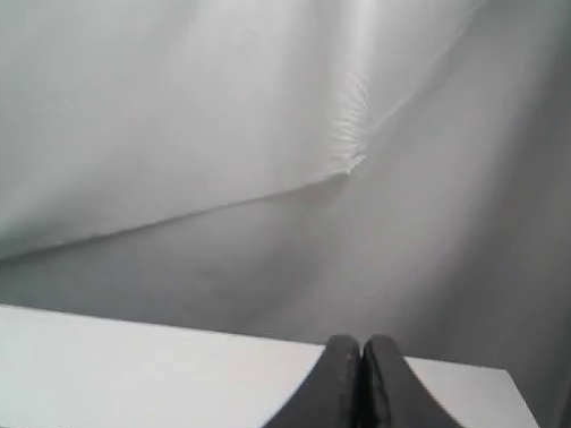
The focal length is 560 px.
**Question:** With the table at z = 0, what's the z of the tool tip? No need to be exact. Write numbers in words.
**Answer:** Two hundred seventy-four millimetres.

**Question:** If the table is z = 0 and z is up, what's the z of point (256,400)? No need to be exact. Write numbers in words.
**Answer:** Zero millimetres.

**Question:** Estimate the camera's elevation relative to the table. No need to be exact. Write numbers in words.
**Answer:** Three hundred forty millimetres.

